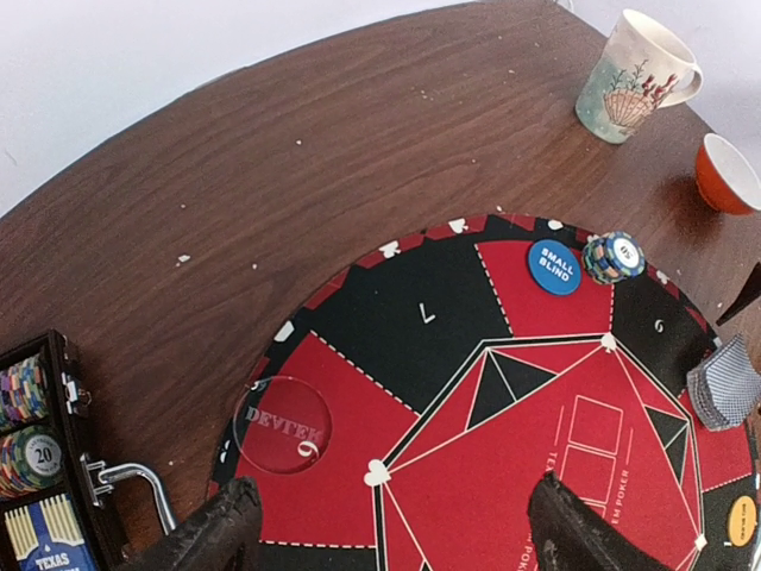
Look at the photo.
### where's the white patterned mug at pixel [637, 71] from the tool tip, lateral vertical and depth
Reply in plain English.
23.5 centimetres right, 16.2 centimetres up and 30.5 centimetres forward to reach the white patterned mug at pixel [637, 71].

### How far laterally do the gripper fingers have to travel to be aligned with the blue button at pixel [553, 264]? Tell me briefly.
12.4 centimetres right, approximately.

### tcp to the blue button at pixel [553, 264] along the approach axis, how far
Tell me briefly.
22.3 centimetres along the approach axis.

